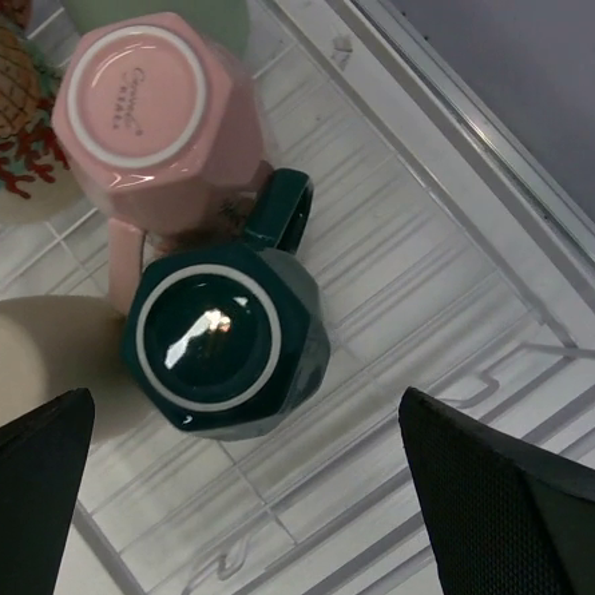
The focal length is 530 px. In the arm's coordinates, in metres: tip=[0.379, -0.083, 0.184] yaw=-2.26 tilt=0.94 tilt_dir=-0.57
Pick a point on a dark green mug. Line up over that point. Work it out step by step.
Dark green mug: pixel (226, 346)
Spot straight below the gripper: (249, 389)
Offset right in the picture: about -0.008 m
Offset up in the picture: about 0.013 m
Picture right, in the arm's axes = (cos(yaw), sin(yaw)) = (cos(-2.26), sin(-2.26)) = (-0.636, -0.772)
Picture up, in the arm's axes = (-sin(yaw), cos(yaw)) = (0.772, -0.636)
Move = offset right * picture right + offset up * picture up = -0.008 * (-0.636, -0.772) + 0.013 * (0.772, -0.636) = (0.015, -0.002) m
New position = tip + move = (0.379, -0.083) + (0.015, -0.002) = (0.394, -0.085) m
Distance to move = sqrt(0.015^2 + (-0.002)^2) = 0.015 m
Already lined up (within 0.02 m)? 0.015 < 0.02, so yes
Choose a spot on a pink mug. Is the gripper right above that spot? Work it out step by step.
Pink mug: pixel (158, 126)
Spot straight below the gripper: (249, 389)
Offset right in the picture: about -0.031 m
Offset up in the picture: about 0.085 m
Picture right, in the arm's axes = (cos(yaw), sin(yaw)) = (cos(-2.26), sin(-2.26)) = (-0.636, -0.772)
Picture up, in the arm's axes = (-sin(yaw), cos(yaw)) = (0.772, -0.636)
Move = offset right * picture right + offset up * picture up = -0.031 * (-0.636, -0.772) + 0.085 * (0.772, -0.636) = (0.085, -0.030) m
New position = tip + move = (0.379, -0.083) + (0.085, -0.030) = (0.464, -0.113) m
Distance to move = sqrt(0.085^2 + (-0.030)^2) = 0.090 m
Lined up (within 0.02 m)? 0.090 >= 0.02, so no
